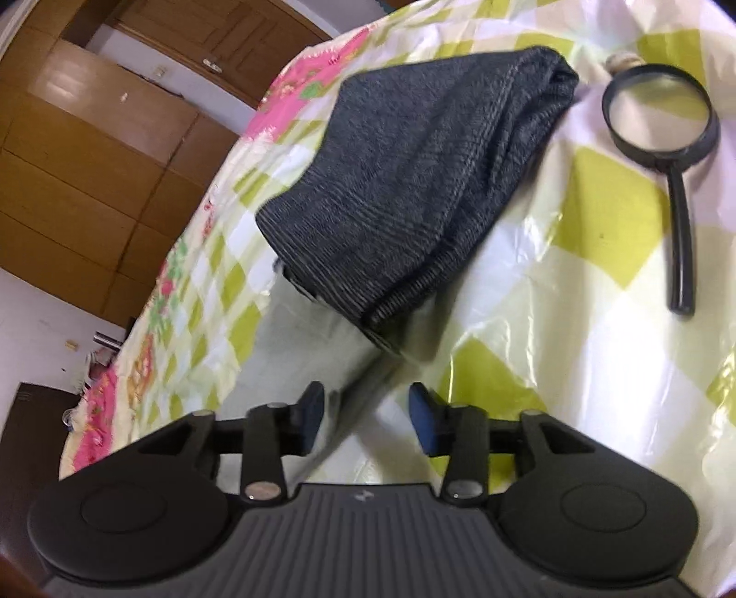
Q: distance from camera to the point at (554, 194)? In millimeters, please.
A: approx. 141mm
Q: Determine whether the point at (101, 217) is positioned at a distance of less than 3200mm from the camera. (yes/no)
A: yes
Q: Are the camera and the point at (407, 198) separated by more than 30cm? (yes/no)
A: no
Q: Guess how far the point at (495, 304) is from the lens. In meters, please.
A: approx. 0.155m
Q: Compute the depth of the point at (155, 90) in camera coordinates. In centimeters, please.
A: approx. 146.1cm
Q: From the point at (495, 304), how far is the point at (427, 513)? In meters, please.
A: approx. 0.122m
